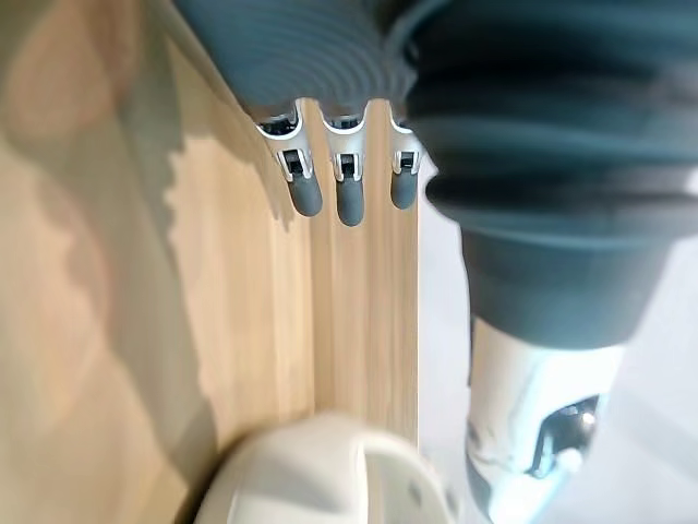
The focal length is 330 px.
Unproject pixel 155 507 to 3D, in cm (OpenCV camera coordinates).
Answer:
(-5.4, 6.3, 8.7)

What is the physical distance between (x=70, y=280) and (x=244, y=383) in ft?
0.238

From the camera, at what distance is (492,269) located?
6.0cm

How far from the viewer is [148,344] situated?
3.17 inches

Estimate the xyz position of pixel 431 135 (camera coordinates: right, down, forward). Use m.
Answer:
(0.012, -0.023, 0.057)

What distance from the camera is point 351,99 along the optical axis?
67mm

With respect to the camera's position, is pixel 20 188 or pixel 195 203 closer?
pixel 20 188

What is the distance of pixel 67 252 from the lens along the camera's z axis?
0.061 meters

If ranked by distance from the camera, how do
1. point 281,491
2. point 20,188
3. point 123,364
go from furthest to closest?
point 281,491 > point 123,364 > point 20,188

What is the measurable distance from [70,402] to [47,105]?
55mm

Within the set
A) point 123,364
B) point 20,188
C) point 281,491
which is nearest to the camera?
point 20,188

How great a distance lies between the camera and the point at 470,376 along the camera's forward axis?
0.273 ft

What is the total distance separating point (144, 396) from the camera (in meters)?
0.081

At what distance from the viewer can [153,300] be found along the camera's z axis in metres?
0.081

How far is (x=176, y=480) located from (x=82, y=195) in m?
0.081

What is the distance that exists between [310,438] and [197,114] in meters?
0.137

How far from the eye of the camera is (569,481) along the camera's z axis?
0.953 ft

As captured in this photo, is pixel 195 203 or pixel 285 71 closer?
pixel 285 71

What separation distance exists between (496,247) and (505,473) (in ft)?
0.185

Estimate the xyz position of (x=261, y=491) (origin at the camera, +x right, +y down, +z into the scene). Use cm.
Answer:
(-3.1, 6.9, 10.3)

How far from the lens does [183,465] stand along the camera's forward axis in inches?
3.77
